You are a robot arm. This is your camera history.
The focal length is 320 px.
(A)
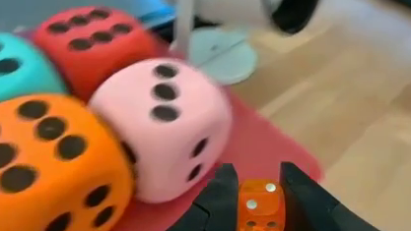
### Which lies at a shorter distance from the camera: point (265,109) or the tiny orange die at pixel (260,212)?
The tiny orange die at pixel (260,212)

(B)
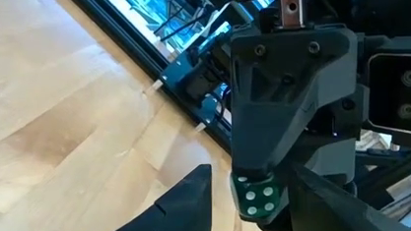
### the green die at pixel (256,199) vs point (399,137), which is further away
Point (399,137)

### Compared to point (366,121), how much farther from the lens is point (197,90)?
40.6 cm

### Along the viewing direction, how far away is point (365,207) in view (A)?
27.2 cm

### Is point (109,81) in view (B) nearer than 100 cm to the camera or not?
Yep

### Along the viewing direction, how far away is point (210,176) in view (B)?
10.0 cm

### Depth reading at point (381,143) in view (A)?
33.3 cm

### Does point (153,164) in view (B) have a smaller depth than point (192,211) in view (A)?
Nope

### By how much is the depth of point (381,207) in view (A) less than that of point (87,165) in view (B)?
6.1 cm

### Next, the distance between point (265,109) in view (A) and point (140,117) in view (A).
17.8 cm

